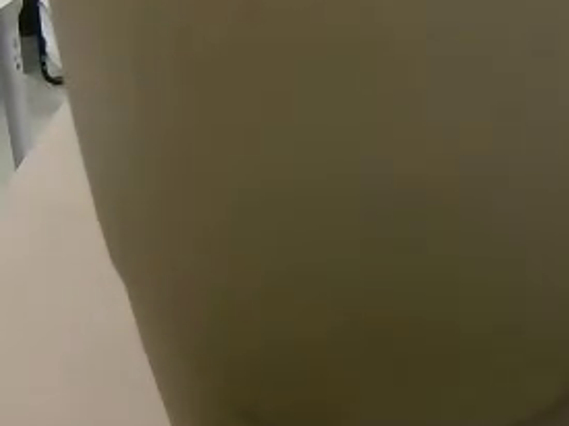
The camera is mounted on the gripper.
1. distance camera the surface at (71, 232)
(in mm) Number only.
314
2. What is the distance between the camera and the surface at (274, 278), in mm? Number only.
62
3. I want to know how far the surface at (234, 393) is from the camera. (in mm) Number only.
74
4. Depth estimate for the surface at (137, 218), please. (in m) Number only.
0.068
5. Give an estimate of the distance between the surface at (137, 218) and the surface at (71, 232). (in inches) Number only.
10.1
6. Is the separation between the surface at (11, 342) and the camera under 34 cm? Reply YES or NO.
YES
